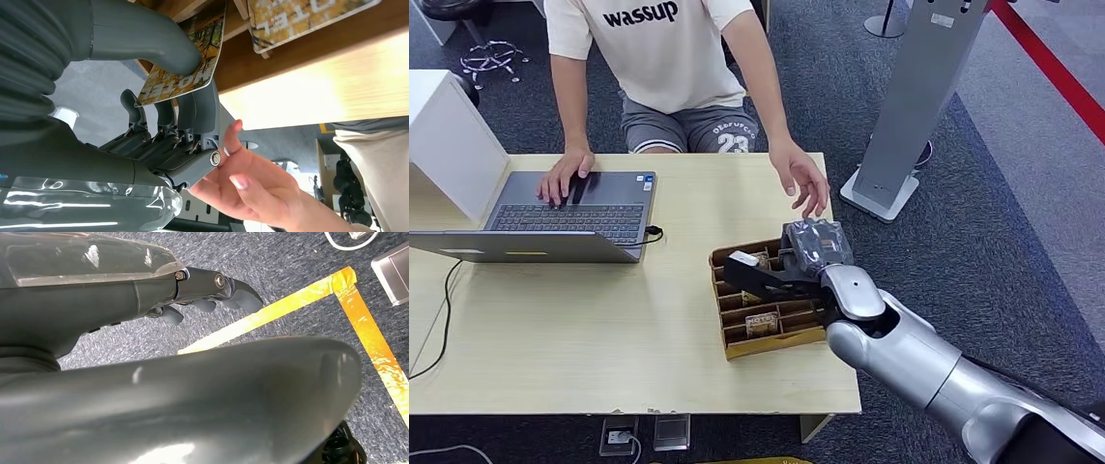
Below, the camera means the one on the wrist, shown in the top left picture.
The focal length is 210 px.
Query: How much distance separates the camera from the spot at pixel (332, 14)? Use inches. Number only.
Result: 3.3
